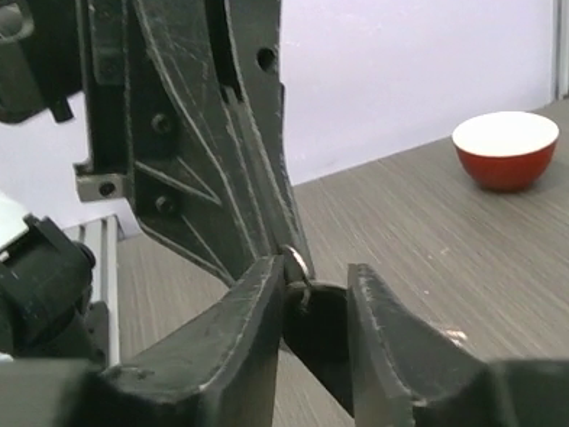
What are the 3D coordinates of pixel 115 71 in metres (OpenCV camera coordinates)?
(-0.058, -0.048, 0.197)

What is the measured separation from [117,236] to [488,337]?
1.656 ft

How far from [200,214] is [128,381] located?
0.124 m

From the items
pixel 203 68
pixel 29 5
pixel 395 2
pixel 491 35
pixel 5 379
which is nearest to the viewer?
pixel 5 379

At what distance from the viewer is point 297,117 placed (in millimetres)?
794

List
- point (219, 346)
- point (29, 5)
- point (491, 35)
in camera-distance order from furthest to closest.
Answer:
point (491, 35)
point (29, 5)
point (219, 346)

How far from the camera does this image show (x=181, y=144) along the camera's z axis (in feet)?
0.671

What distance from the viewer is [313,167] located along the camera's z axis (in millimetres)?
830

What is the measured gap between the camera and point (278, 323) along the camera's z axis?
0.149 meters

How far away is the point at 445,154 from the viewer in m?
0.754

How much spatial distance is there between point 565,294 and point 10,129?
651mm

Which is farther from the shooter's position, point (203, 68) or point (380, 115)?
point (380, 115)

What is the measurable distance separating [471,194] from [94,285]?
0.445 m

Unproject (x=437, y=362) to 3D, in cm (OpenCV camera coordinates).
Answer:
(2.2, 2.1, 8.0)

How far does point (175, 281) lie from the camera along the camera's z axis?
63.0cm

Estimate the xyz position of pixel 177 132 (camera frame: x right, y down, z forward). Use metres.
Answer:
(-0.038, -0.029, 0.205)

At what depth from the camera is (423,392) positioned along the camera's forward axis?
6.5cm

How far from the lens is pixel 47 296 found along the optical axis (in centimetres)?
44.5

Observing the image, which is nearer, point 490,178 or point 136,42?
point 136,42

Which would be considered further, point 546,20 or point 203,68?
point 546,20

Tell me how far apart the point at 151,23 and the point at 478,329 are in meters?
0.389

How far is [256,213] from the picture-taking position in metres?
0.166

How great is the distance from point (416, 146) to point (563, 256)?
1.233 feet
